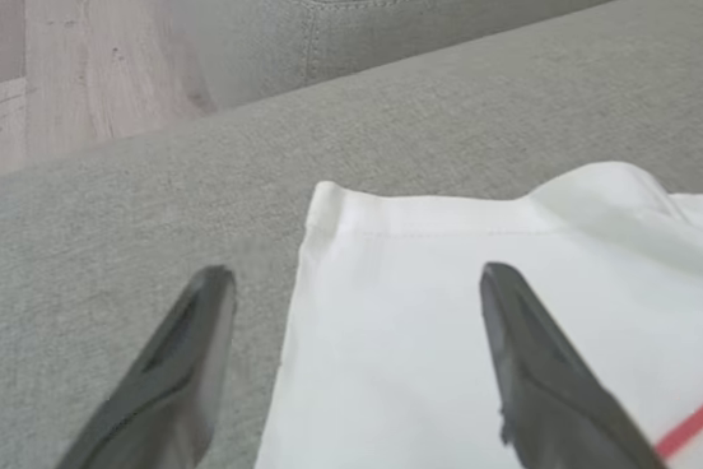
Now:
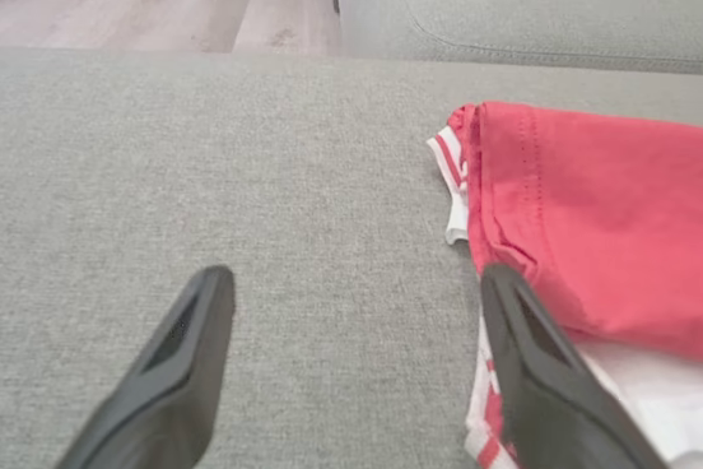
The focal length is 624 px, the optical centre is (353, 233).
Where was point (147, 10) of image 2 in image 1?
out of view
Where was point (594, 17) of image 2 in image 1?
out of view
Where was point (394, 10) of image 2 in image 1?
out of view
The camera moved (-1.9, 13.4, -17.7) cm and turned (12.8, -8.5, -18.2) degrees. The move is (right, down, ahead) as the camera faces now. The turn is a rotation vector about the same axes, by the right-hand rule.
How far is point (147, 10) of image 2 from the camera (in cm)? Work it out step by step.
Match in image 1: out of view, so can't triangulate
Estimated depth: about 163.2 cm
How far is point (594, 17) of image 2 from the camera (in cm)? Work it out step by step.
Match in image 1: out of view, so can't triangulate
Estimated depth: about 62.2 cm
